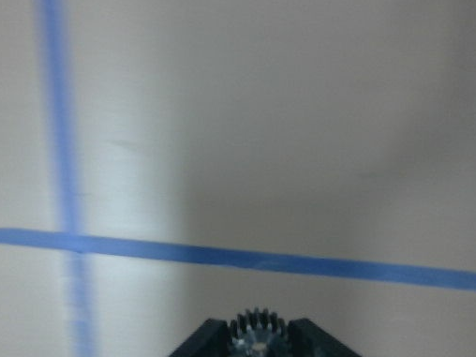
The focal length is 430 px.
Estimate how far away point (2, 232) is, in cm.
23.1
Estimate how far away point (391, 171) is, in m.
0.202
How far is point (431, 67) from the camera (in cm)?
19.1
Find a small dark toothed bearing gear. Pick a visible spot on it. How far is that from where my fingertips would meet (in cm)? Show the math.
Where the fingertips would meet: pixel (255, 334), depth ≈ 16.0 cm
Small dark toothed bearing gear: pixel (260, 348), depth ≈ 13.0 cm
Ahead = object depth − fingertip depth = 13.0 − 16.0 = -3.0 cm
Right of the fingertips ≈ -0.1 cm
Down from the fingertips ≈ -0.7 cm
Distance = √(ahead² + right² + down²) = √((-3.0)² + (-0.1)² + (-0.7)²) = 3.1 cm
